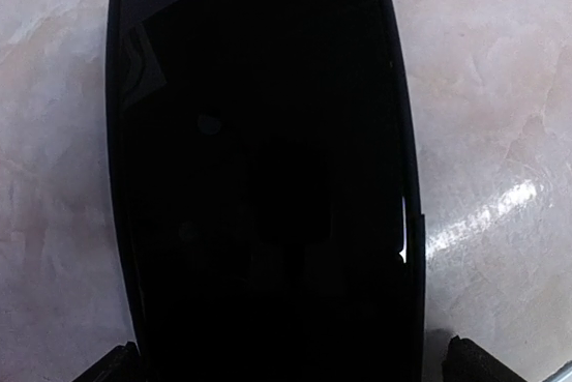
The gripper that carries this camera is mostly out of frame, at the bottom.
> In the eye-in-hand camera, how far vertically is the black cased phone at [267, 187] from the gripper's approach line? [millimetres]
49 mm up
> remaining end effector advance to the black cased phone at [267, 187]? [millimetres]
14 mm
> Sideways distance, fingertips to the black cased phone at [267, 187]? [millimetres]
6 mm to the left
